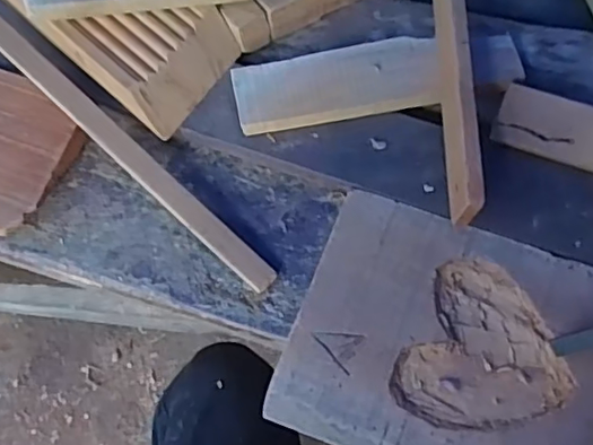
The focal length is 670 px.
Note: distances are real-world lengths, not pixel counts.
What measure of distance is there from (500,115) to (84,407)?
87.3 centimetres

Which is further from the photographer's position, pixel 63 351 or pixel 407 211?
pixel 63 351

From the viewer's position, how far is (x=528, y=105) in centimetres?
42.2

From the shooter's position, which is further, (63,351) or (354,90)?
(63,351)

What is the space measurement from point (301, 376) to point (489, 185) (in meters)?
0.167

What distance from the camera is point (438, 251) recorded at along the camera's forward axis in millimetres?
410

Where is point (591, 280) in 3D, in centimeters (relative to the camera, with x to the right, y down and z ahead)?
(17.7, 3.5, 40.0)

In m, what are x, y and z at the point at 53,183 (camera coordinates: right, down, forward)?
(-0.158, -0.025, 0.434)

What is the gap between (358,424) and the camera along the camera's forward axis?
0.377m

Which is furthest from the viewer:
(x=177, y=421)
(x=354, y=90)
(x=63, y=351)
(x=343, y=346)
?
(x=63, y=351)

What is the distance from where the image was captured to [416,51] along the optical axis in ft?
1.452

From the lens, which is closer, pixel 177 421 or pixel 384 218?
pixel 384 218

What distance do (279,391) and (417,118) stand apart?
0.197 metres

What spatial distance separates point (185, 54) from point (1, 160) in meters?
0.139

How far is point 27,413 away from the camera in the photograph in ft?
3.485

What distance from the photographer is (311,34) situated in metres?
0.477

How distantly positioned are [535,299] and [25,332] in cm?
93.7

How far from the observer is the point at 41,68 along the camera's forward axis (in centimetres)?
44.6

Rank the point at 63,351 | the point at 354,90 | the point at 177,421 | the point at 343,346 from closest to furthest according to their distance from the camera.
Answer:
the point at 343,346 < the point at 354,90 < the point at 177,421 < the point at 63,351

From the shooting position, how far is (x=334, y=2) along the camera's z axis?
1.558 feet

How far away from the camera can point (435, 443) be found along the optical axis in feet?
1.220

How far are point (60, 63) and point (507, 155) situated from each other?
30.2cm

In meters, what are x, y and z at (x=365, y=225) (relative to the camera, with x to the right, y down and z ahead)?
(0.043, 0.002, 0.418)
